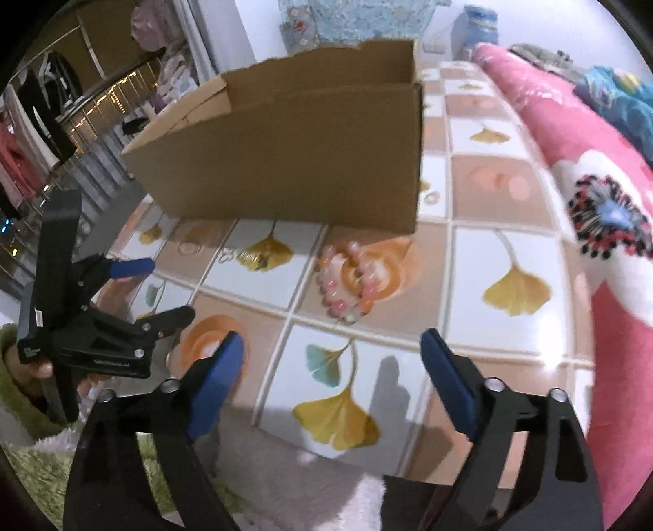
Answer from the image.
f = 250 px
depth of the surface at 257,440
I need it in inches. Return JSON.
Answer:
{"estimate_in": 5.0}
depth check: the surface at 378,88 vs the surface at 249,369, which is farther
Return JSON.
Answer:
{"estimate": "surface at 249,369"}
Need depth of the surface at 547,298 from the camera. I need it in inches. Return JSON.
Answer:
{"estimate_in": 4.8}
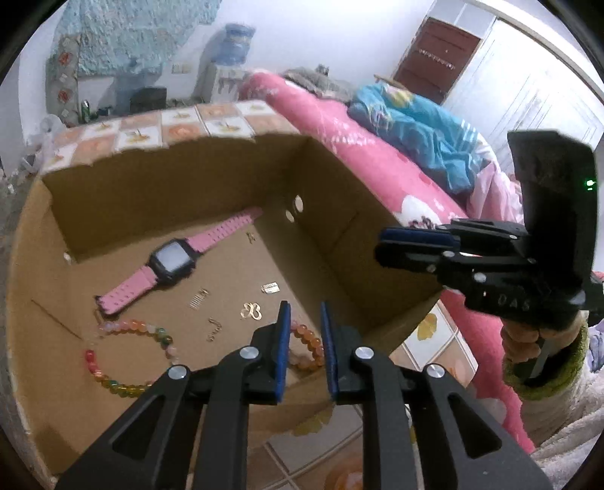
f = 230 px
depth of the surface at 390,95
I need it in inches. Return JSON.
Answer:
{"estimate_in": 26.8}
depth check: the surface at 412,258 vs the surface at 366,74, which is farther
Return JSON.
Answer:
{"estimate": "surface at 366,74"}
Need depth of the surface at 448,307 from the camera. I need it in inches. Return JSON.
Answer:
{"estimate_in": 13.3}
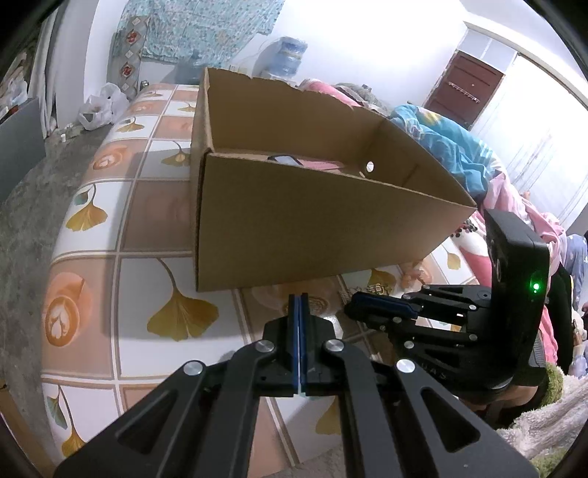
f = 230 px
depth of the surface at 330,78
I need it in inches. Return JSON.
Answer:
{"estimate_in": 69.8}
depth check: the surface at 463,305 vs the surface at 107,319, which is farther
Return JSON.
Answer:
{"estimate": "surface at 463,305"}
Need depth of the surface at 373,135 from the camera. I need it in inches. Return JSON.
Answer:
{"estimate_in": 13.4}
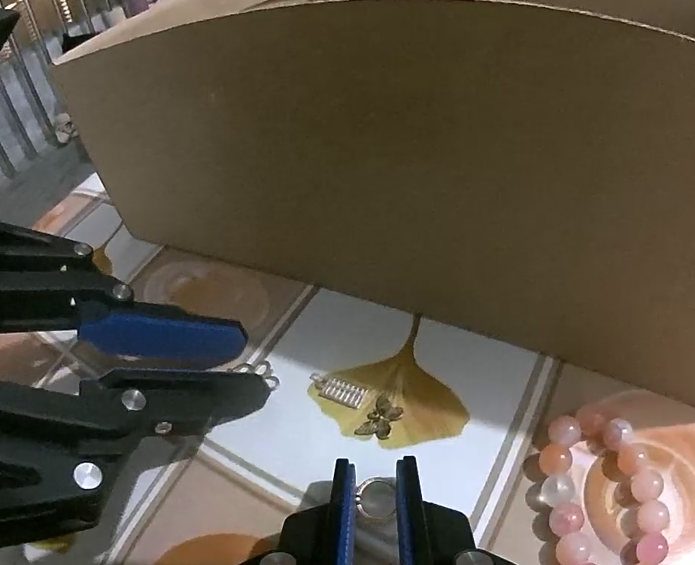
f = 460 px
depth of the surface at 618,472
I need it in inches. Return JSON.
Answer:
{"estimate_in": 4.4}
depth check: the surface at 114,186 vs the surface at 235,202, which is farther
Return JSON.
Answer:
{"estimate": "surface at 114,186"}
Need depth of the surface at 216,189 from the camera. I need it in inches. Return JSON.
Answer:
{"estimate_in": 6.7}
